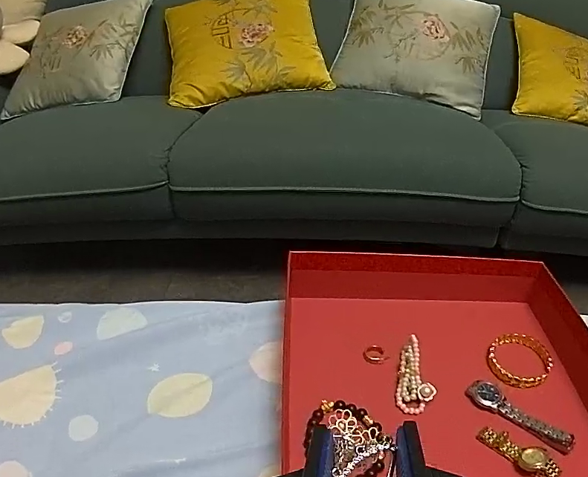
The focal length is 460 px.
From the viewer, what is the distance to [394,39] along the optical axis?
1133mm

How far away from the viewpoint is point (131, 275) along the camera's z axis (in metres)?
1.139

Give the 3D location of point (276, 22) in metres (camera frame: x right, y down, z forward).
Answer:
(-0.065, -0.588, 1.156)

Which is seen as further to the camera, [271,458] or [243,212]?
[243,212]

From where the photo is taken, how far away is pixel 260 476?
0.254 meters

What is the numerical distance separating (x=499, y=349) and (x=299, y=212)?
1.878 feet

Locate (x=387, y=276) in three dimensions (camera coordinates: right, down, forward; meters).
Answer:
(0.082, 0.032, 0.398)

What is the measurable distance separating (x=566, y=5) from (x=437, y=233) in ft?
3.433

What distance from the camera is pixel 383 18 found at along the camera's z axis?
115.1cm

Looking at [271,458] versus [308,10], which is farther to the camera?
[308,10]

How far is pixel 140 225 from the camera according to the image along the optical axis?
940mm

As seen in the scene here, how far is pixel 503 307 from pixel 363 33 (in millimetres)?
999

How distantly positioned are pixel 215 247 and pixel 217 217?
0.342m

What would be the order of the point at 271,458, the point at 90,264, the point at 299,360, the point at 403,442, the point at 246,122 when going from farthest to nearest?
the point at 90,264 → the point at 246,122 → the point at 299,360 → the point at 271,458 → the point at 403,442

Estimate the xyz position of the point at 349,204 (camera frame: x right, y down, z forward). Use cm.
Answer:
(10.2, -6.4, 86.4)

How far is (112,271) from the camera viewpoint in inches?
45.57

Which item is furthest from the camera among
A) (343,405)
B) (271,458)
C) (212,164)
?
(212,164)

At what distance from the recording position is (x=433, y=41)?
43.74 inches

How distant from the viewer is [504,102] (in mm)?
1198

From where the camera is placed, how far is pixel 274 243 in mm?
1259

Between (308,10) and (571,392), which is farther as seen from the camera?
(308,10)

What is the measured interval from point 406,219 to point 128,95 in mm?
872

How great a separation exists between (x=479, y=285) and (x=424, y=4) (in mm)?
1026
